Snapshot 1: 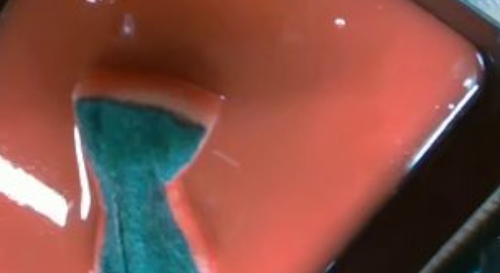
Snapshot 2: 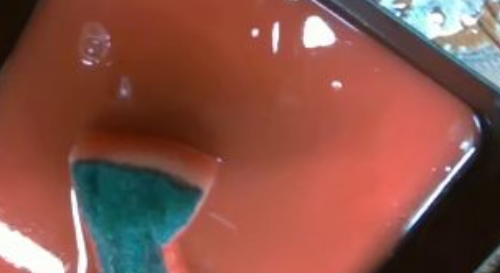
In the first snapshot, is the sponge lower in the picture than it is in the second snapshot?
no
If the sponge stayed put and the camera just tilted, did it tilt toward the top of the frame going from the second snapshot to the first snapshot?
no
